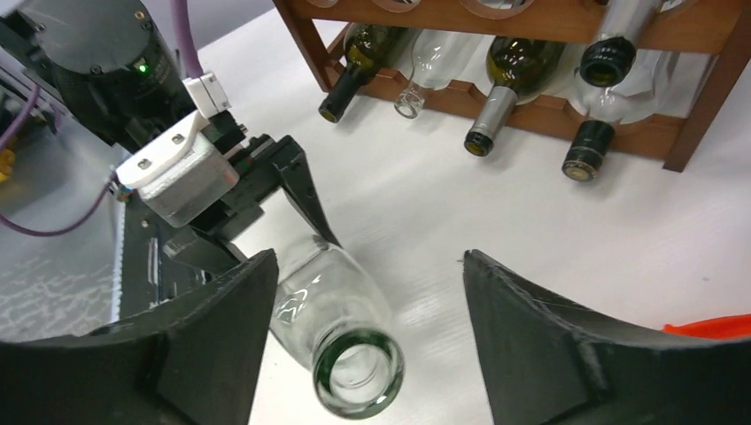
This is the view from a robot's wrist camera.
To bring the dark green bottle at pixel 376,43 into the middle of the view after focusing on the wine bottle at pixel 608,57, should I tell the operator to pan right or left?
left
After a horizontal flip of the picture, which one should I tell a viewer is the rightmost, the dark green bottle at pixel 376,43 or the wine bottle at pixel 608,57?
the dark green bottle
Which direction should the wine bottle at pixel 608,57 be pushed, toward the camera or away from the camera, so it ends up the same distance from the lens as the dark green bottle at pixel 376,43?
away from the camera
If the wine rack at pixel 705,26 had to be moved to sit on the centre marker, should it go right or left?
left
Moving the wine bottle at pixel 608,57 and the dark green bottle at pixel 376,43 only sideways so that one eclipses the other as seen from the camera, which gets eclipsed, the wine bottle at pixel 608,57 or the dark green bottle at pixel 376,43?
the dark green bottle
